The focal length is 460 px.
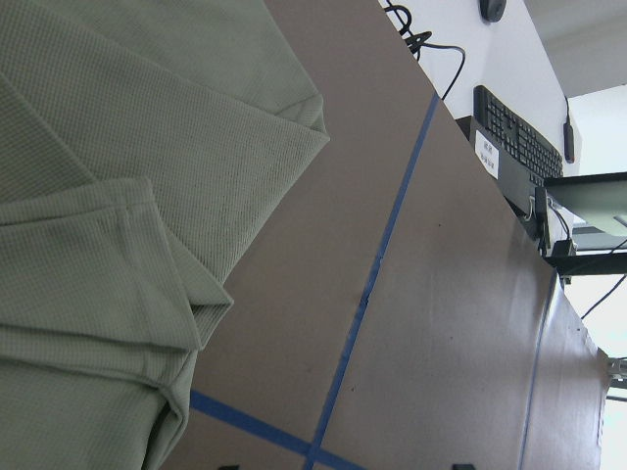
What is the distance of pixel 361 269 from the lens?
39.6 cm

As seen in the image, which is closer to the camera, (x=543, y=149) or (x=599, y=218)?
(x=599, y=218)

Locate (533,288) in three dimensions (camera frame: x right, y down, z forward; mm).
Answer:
(335, 77, 695)

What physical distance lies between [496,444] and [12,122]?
1.950ft

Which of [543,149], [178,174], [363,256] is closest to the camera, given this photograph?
[178,174]

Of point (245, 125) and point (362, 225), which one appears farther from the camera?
point (362, 225)

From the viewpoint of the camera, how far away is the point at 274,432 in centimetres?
31.5

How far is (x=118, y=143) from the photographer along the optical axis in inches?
9.82

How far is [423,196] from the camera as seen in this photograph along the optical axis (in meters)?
0.482

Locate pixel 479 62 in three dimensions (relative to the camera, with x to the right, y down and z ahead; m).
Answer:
(0.306, -0.325, 0.842)

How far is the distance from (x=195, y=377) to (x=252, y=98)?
0.626ft

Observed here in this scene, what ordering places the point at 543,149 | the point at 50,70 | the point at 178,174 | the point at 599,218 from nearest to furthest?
the point at 50,70, the point at 178,174, the point at 599,218, the point at 543,149

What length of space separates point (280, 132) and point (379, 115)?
13.9cm

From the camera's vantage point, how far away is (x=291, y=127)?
13.41 inches

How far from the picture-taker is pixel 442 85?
28.68 inches

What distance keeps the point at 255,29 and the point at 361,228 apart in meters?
0.181

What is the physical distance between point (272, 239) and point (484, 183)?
0.374 meters

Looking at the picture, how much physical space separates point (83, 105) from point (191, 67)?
76mm

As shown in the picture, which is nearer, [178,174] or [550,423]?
[178,174]

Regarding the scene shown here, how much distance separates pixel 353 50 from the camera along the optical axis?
0.412 meters

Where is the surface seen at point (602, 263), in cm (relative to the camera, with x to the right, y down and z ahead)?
(51.6, 4.7, 81.2)

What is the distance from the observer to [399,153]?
45.4 centimetres

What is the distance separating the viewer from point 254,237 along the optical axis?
314 millimetres
